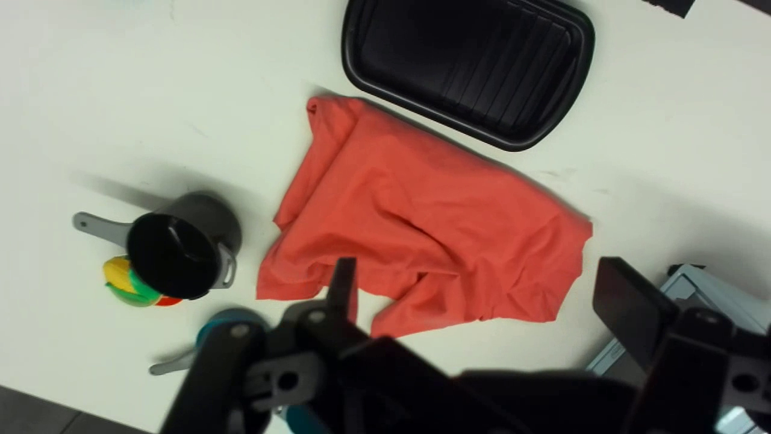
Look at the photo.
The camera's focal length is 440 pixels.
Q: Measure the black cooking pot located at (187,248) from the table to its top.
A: approx. 3.4 in
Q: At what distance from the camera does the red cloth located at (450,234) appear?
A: approx. 22.1 in
